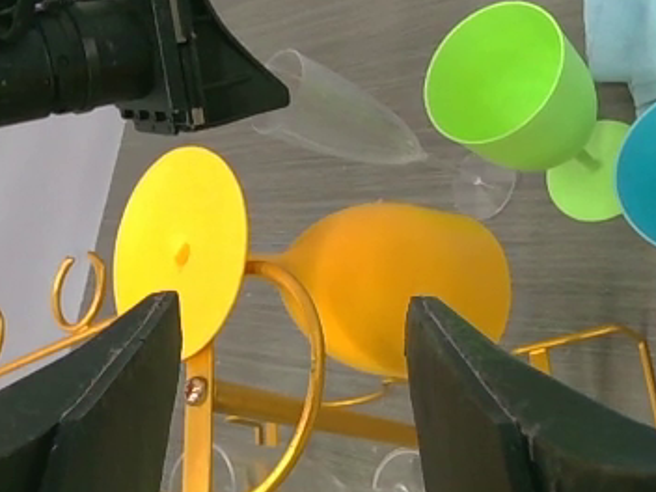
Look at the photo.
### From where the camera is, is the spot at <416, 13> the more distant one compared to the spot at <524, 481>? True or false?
true

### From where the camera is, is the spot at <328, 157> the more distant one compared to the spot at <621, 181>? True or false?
true

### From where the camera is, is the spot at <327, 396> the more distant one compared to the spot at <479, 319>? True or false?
true

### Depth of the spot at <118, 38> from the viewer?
The camera is separated from the spot at <118, 38> by 37.4 cm.

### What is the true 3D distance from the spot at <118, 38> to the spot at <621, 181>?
Going straight from the spot at <118, 38> to the spot at <621, 181> covers 25.9 cm.

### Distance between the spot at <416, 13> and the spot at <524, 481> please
The distance from the spot at <416, 13> to the spot at <524, 481> is 64.5 cm.

